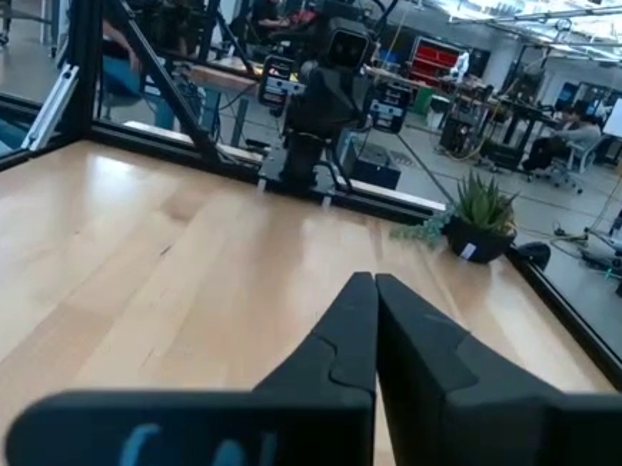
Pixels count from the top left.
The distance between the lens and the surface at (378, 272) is 57 cm.
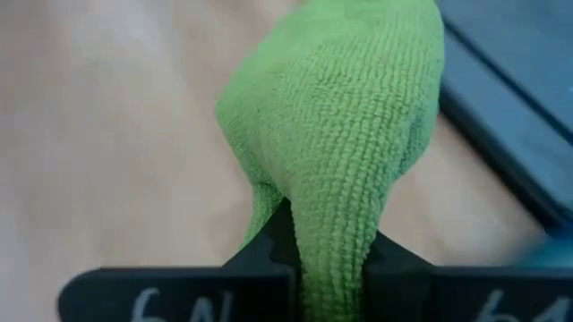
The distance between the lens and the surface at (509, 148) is 31 cm.
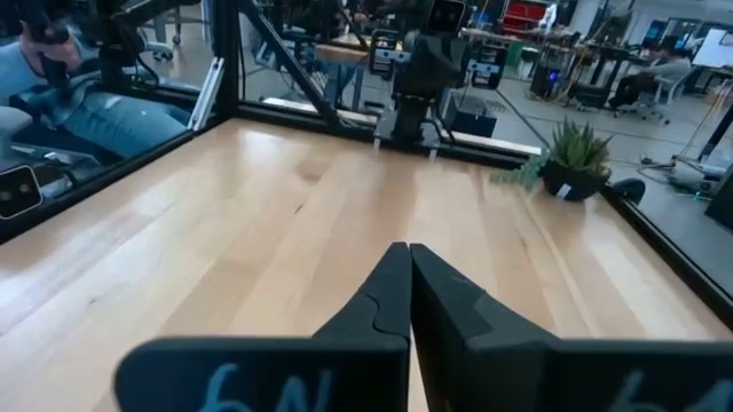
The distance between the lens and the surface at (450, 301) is 7 cm.
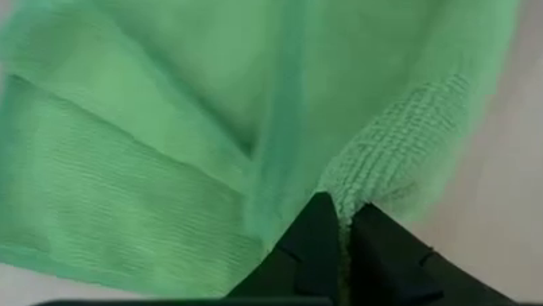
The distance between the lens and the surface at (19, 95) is 16 cm.
